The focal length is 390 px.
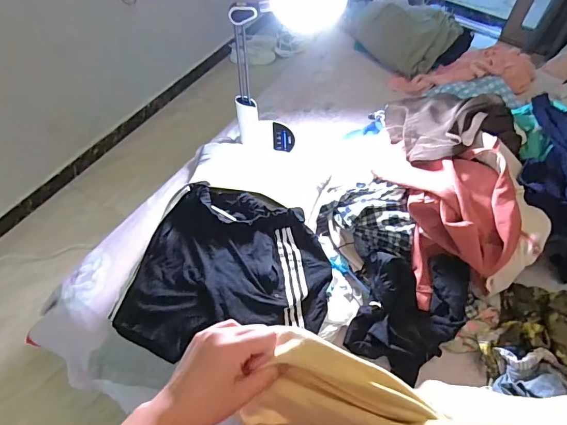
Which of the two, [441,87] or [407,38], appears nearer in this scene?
[441,87]

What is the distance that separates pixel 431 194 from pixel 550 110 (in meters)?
0.448

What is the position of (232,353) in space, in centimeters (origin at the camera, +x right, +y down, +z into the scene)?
(-4.4, 12.5, 35.2)

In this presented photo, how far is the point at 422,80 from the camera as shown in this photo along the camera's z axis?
1.377 meters

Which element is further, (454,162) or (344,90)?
(344,90)

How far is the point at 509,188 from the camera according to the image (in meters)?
0.843

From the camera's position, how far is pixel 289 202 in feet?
3.555

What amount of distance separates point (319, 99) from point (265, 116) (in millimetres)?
222

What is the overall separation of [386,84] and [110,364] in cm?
122.7

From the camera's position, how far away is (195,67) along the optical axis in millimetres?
2042

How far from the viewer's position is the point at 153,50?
5.933ft

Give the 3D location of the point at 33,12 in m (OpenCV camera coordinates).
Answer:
(-0.799, -0.643, 1.327)

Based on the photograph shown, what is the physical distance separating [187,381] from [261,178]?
0.803 meters

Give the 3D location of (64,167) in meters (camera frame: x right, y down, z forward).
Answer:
(-0.902, -0.186, 1.706)

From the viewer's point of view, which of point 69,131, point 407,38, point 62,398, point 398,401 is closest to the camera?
point 398,401

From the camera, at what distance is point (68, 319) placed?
3.311ft

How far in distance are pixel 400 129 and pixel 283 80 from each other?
56.1 centimetres

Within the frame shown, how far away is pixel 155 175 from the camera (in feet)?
5.954

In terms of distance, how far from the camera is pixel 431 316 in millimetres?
904

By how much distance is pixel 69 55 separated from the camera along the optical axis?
1507 mm

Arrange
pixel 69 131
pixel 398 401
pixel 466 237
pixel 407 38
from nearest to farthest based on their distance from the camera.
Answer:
pixel 398 401 < pixel 466 237 < pixel 407 38 < pixel 69 131

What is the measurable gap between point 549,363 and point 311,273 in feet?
1.868

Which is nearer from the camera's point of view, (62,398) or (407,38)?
(62,398)
